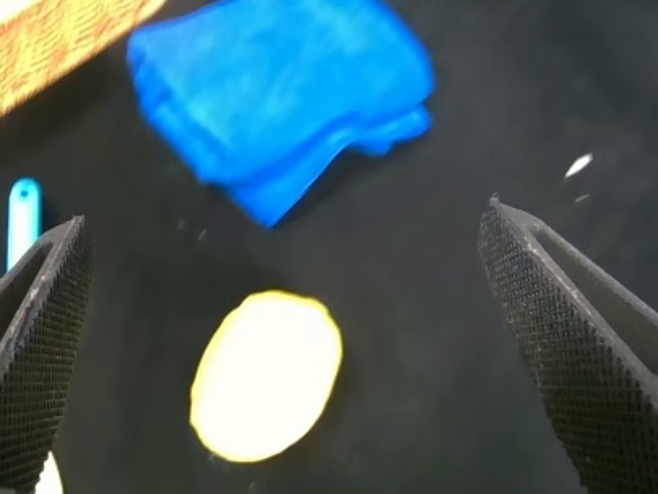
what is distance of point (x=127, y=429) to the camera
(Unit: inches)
Maybe 9 in.

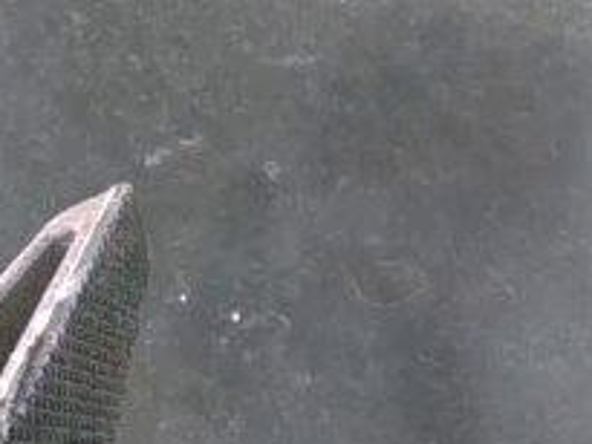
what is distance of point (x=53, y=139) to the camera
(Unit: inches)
Maybe 9 in.

